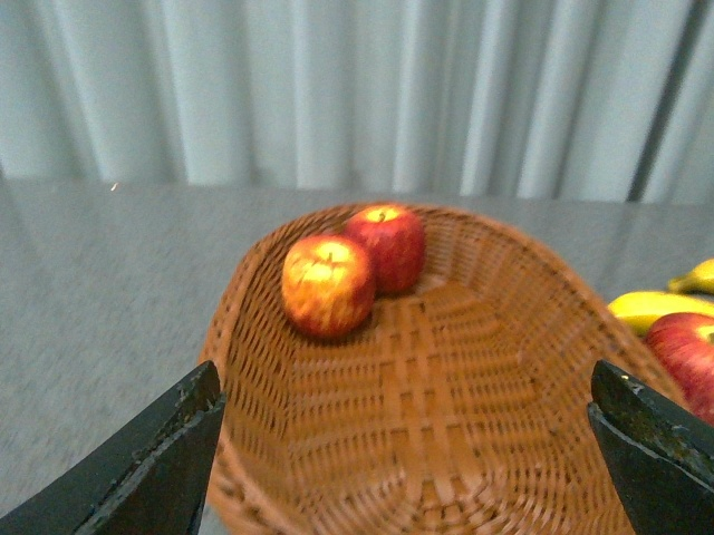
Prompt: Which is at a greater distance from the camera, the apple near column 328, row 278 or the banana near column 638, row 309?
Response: My answer is the banana.

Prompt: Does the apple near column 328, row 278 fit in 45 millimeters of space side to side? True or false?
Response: False.

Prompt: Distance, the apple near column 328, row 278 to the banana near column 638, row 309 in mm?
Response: About 250 millimeters.

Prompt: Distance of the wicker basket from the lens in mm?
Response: The camera is 268 millimeters from the wicker basket.

